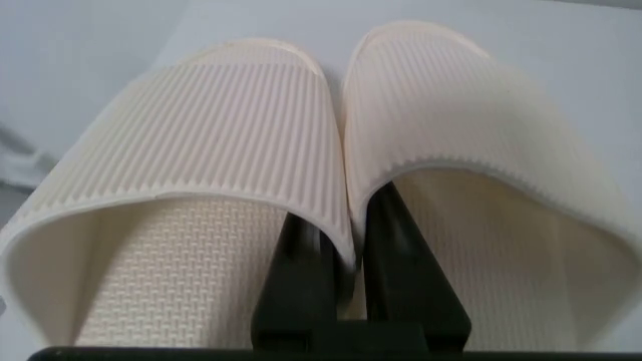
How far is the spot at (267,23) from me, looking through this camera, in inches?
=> Approximately 10.9 inches
